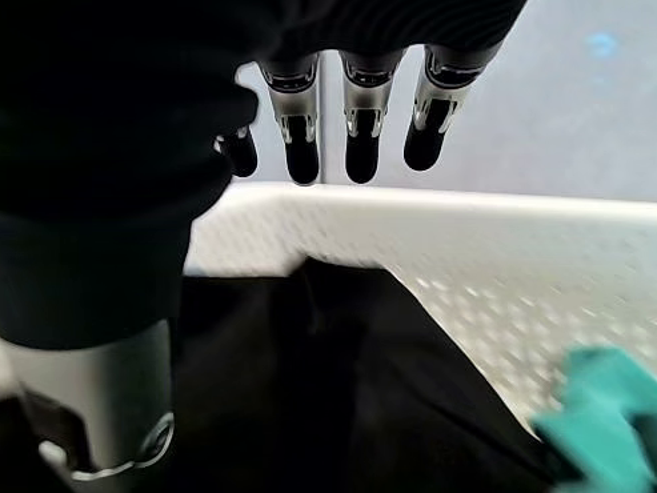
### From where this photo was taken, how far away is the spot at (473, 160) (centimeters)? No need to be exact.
Roughly 50 centimeters.

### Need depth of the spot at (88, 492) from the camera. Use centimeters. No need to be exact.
The camera is 9 centimeters from the spot at (88, 492).

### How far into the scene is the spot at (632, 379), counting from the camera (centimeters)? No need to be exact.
It's roughly 21 centimeters from the lens.

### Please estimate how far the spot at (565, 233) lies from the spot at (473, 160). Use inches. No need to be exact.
About 11 inches, straight-line.

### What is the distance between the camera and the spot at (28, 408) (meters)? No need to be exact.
About 0.07 meters from the camera.

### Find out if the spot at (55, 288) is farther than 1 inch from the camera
yes

